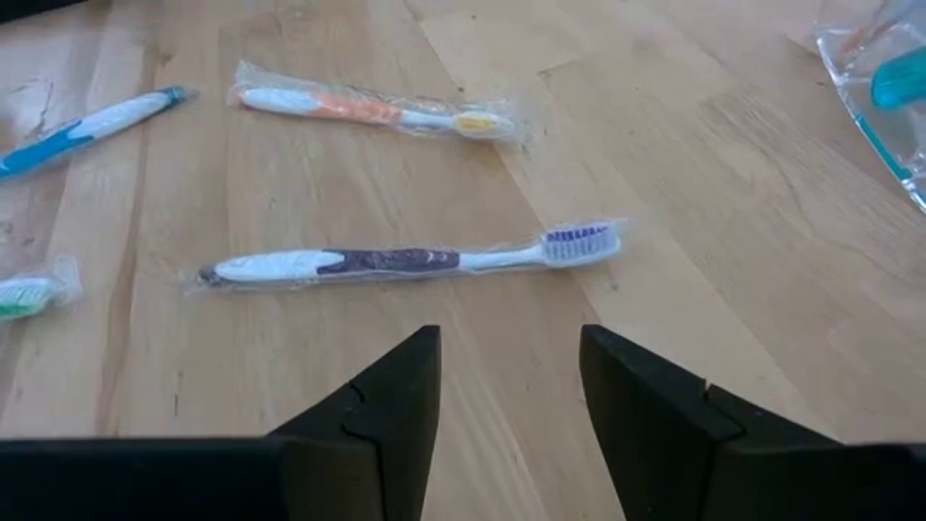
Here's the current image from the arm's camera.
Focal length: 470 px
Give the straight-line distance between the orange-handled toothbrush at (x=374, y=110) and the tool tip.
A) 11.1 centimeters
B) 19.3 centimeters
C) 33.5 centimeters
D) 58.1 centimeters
B
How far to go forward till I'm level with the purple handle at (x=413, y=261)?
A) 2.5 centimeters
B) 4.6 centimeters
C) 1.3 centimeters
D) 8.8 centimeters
D
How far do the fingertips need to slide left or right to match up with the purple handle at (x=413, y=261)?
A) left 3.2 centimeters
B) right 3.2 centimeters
A
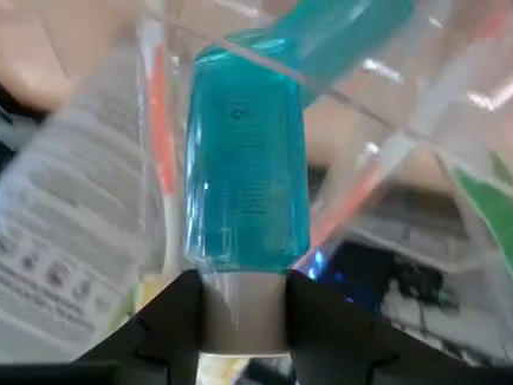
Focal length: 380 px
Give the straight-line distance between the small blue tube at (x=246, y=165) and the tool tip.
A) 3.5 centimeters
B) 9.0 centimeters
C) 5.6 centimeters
A
